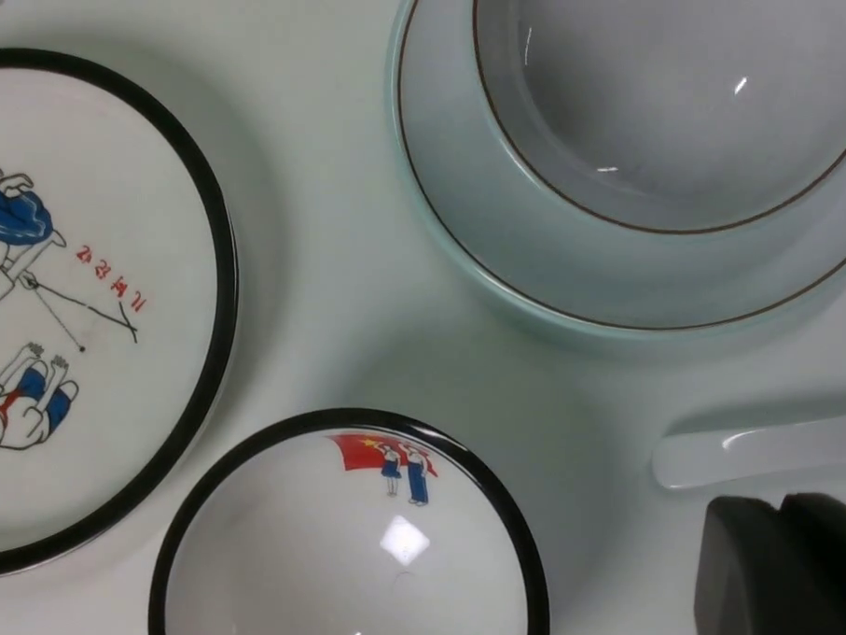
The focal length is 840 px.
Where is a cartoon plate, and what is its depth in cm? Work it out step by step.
Location: (39, 248)
Opposite edges: (40, 51), (40, 561)
Span in the image = 561 - 51 = 510 px
Physical span ≈ 18.2 cm
Distance from the camera = focal length × physical span / span in the image = 840 × 18.2 / 510 = 30.0 cm
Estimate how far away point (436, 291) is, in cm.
30.8
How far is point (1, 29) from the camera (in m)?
0.342
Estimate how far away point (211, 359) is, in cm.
29.3
